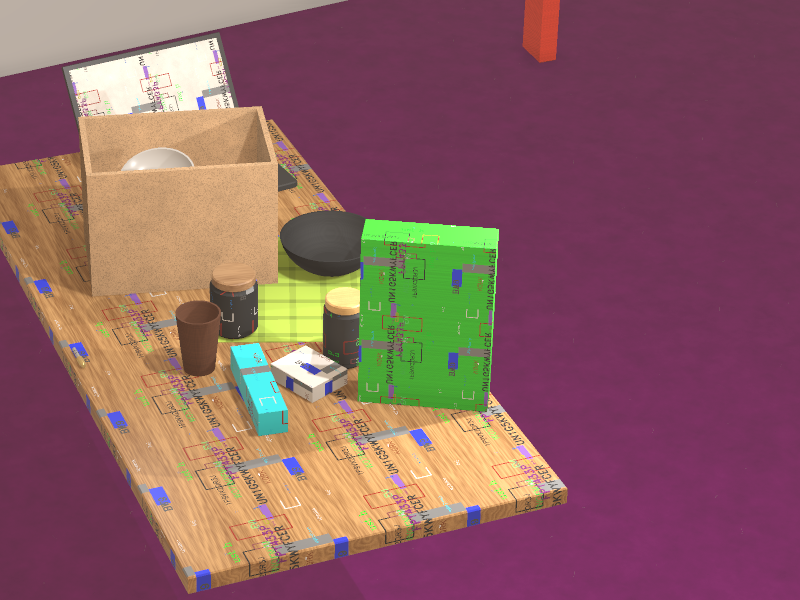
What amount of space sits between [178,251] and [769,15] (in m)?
3.223

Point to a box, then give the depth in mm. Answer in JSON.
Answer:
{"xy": [426, 314], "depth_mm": 3460}

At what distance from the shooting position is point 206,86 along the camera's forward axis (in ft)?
13.844

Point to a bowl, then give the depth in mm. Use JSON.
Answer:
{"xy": [324, 242], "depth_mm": 3926}

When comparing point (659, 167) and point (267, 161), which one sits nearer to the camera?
point (267, 161)

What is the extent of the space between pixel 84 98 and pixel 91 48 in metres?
2.166

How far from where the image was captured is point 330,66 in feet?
20.493

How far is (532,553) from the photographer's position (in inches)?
177.27

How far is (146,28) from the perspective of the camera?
6.302m

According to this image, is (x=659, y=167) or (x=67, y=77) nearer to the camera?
(x=67, y=77)

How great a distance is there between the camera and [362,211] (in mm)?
5597

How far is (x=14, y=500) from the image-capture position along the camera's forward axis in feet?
15.093

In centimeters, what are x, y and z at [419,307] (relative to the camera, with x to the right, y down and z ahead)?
(2.9, 1.1, 345.5)

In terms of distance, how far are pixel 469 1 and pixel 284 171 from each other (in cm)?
259.0

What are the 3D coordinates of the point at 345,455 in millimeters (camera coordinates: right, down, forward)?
(-79, 226, 3436)

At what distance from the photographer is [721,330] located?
5.193 meters

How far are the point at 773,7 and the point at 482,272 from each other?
3446 mm

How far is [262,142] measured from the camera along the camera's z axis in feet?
12.557

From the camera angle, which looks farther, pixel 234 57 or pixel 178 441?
pixel 234 57
